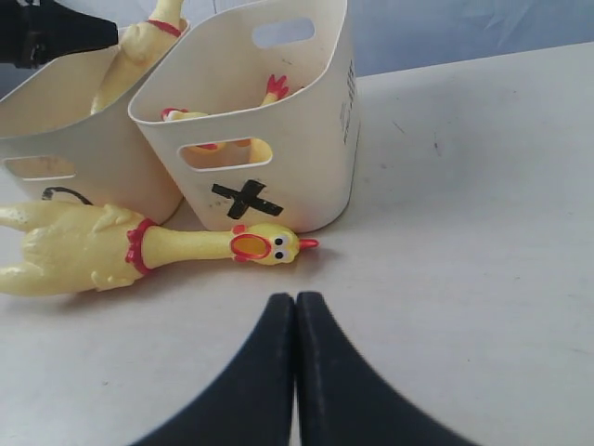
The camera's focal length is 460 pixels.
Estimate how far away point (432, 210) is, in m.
0.406
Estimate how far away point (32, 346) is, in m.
0.411
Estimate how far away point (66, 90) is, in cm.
56.8
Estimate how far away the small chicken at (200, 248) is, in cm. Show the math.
Actual size ≈ 25.4 cm
Opposite edges: (22, 248), (305, 248)
Size in pixels = 305 - 22 = 283 px
Depth = focal length * actual size / size in pixels = 460 * 25.4 / 283 = 41.3 cm
